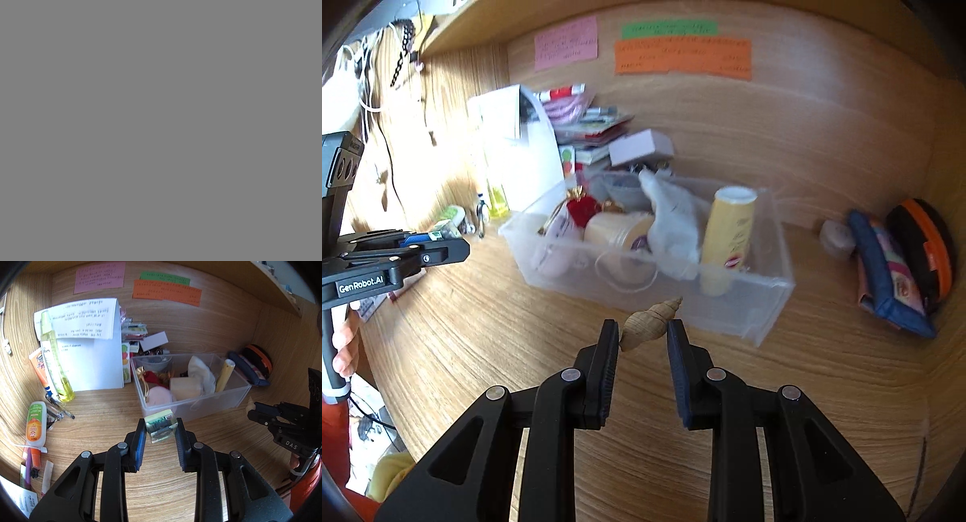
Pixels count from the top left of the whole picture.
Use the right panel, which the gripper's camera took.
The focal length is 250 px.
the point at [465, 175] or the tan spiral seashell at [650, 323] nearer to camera the tan spiral seashell at [650, 323]
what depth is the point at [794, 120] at about 24.9 centimetres
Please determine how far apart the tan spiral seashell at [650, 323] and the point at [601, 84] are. about 39.9 centimetres
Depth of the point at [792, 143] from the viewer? about 27.2 centimetres
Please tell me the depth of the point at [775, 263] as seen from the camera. about 18.5 centimetres
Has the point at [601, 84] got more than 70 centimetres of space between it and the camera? no
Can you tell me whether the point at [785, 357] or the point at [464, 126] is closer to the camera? the point at [785, 357]
